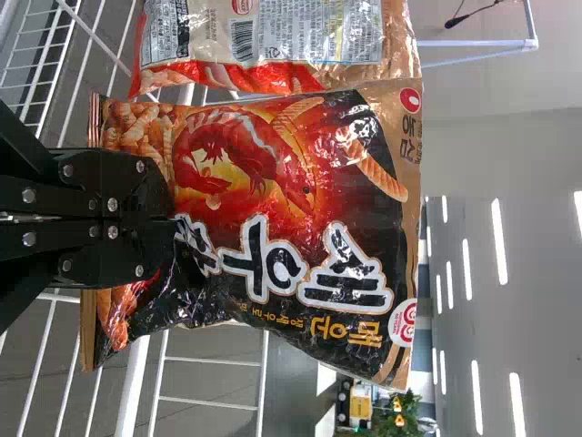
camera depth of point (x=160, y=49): 24.3 centimetres.
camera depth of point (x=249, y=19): 25.5 centimetres.
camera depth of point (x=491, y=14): 139.4 centimetres.
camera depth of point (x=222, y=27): 25.7 centimetres.
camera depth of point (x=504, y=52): 112.9 centimetres.
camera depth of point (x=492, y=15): 139.1 centimetres.
